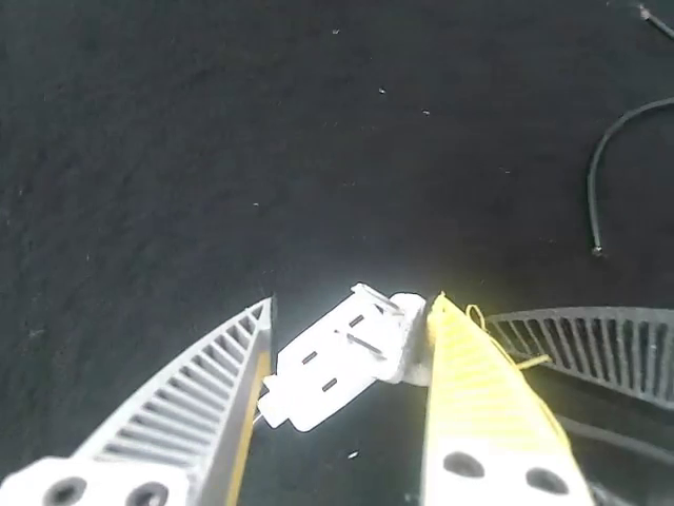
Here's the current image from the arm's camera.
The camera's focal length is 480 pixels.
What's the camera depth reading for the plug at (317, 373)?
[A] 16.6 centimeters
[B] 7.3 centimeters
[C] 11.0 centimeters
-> A
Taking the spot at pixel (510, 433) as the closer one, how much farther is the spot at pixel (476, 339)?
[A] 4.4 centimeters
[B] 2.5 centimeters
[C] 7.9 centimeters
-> B
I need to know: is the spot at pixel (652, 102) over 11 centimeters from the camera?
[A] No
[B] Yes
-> B
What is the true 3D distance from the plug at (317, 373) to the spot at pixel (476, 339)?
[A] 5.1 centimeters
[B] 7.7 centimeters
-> B
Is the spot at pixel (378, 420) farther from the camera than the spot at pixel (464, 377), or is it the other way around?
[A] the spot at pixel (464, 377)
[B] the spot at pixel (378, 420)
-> B
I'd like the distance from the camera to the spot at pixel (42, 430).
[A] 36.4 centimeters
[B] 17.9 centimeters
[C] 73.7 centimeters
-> B
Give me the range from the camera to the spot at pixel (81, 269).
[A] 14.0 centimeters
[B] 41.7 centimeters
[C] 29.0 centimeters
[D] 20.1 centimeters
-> D
